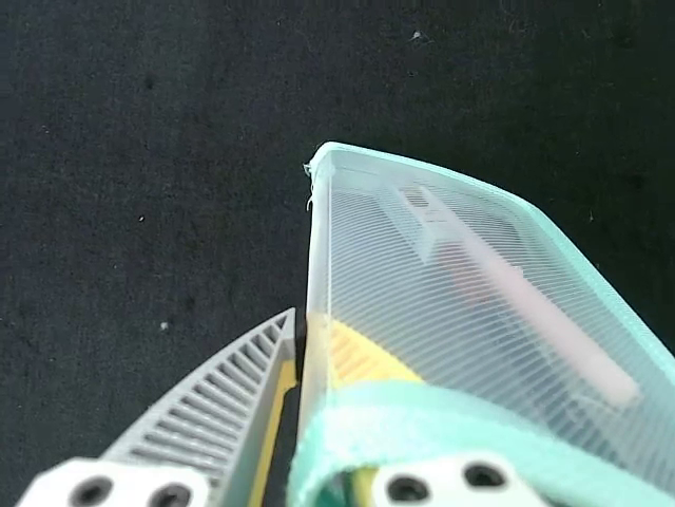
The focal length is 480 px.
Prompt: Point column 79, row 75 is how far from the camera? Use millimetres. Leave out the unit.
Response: 193

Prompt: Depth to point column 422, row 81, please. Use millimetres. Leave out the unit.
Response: 193

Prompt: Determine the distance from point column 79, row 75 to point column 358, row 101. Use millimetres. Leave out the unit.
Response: 112

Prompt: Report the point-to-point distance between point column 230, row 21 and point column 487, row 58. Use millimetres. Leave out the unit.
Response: 103

